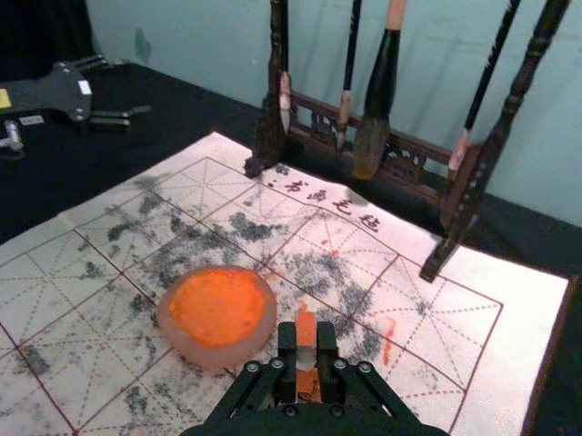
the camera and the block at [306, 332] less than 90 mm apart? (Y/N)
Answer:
N
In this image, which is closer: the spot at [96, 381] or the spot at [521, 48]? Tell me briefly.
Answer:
The spot at [96, 381], by the look of it.
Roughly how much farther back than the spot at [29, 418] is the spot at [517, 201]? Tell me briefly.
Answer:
by 164 mm
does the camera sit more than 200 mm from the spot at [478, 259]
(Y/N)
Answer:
Y
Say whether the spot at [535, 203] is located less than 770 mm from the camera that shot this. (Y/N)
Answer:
Y
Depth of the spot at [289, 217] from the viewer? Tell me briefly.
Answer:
410 mm, roughly.
